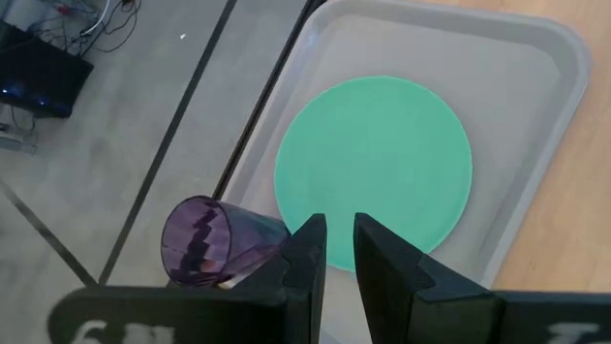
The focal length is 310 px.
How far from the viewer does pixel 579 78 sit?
319mm

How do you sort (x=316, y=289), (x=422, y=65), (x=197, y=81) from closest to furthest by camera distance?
(x=316, y=289), (x=422, y=65), (x=197, y=81)

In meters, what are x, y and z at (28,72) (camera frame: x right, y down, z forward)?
(-1.820, -0.655, 2.055)

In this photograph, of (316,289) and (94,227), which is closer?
(316,289)

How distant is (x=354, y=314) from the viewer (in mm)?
386

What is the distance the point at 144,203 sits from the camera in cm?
189.6

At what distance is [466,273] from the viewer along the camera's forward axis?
34.2 cm

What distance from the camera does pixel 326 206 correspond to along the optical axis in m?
0.42

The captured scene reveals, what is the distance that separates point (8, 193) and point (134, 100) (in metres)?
1.62

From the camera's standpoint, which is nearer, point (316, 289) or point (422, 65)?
point (316, 289)

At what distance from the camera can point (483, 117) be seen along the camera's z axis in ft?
1.20

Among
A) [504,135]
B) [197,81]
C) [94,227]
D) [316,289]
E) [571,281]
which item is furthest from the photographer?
[94,227]

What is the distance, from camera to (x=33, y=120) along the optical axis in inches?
103.96

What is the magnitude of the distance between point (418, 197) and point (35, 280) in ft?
9.64

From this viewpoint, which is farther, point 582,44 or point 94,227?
point 94,227

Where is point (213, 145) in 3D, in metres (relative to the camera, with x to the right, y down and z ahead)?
(-0.507, -0.144, 1.730)

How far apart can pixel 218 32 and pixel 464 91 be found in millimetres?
1820

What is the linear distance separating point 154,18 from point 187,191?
1.31 m

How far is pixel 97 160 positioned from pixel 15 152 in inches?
47.63

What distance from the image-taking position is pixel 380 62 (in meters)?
0.44

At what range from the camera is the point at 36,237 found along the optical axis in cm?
236.7

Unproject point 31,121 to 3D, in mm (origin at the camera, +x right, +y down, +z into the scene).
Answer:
(-2313, -425, 2634)

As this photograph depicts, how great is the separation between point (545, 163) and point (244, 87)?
5.173 ft
